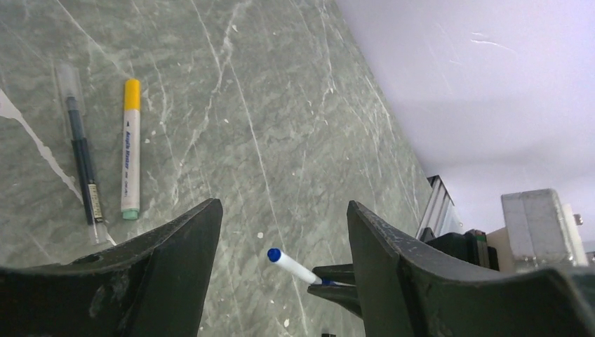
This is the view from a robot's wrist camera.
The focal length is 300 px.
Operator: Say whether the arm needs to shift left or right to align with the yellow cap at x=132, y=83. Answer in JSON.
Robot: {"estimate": "left"}
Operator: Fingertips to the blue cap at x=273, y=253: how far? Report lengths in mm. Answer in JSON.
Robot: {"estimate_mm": 73}
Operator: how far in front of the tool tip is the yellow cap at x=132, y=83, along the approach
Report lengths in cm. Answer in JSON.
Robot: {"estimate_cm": 14.4}
